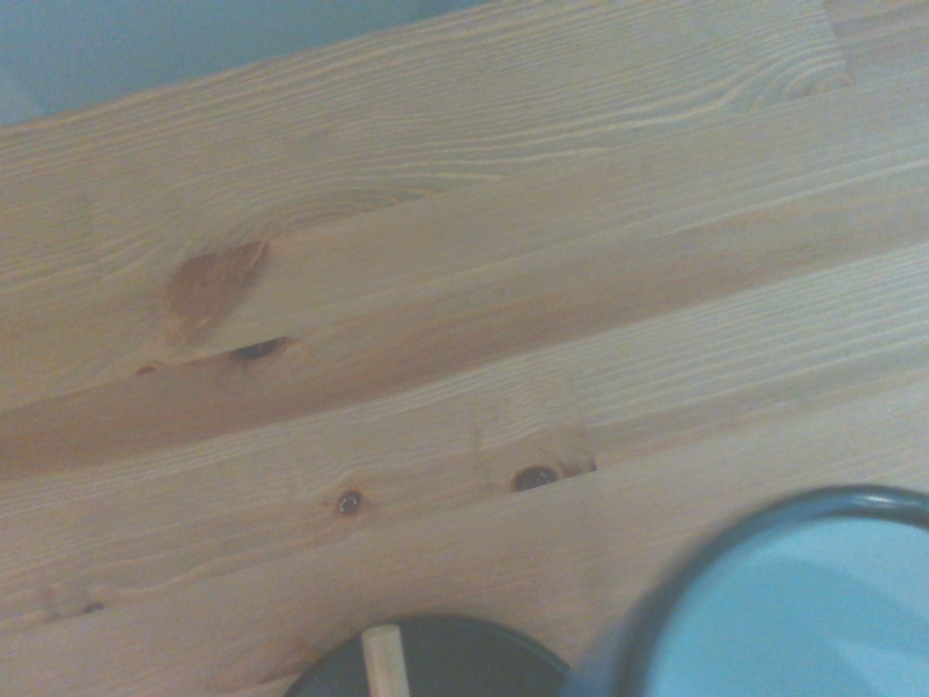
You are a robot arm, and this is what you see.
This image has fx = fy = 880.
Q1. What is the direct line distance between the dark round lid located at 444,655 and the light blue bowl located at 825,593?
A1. ~16 cm.

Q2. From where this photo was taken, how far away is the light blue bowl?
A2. ~37 cm.

